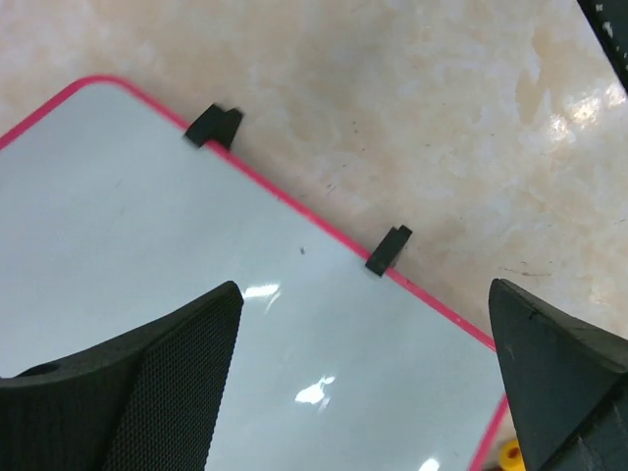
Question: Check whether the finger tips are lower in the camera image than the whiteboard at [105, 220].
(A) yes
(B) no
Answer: A

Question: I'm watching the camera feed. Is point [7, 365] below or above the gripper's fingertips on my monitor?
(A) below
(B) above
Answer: A

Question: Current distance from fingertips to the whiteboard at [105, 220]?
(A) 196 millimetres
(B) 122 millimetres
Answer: A

